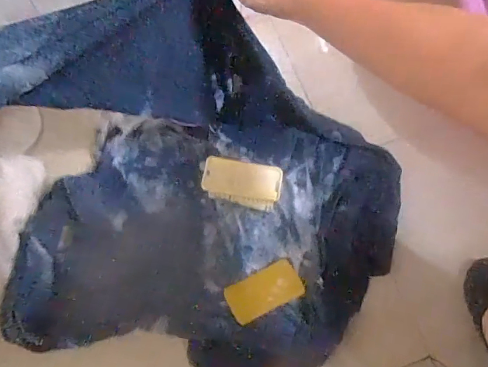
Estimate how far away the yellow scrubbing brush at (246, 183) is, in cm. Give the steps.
Edge pixels: (201, 176), (280, 190)
Physical span across the line of sight ≈ 11.5 cm
Apparent span = sqrt((280 - 201)^2 + (190 - 176)^2) = 80 px
Focal length ≈ 400 px
Distance = focal length * physical span / apparent span = 400 * 11.5 / 80 = 57.5 cm
